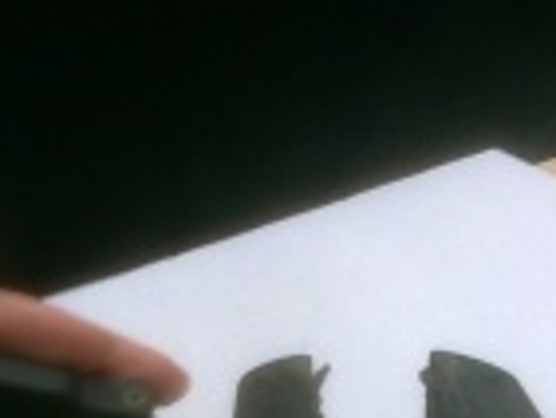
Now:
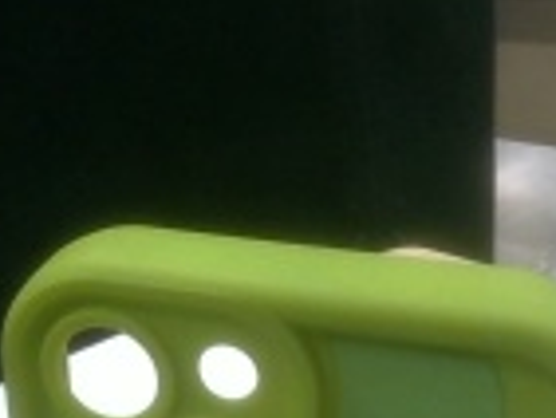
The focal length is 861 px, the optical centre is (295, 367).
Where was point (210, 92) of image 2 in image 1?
out of view
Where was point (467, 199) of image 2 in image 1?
out of view
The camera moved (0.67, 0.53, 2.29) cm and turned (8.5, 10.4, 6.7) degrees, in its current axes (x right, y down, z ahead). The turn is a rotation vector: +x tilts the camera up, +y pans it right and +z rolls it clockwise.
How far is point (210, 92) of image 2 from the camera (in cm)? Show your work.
Same point in image 1: out of view, so can't triangulate
Depth ≈ 133.7 cm
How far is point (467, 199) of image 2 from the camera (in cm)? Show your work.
Same point in image 1: out of view, so can't triangulate
Depth ≈ 148.5 cm
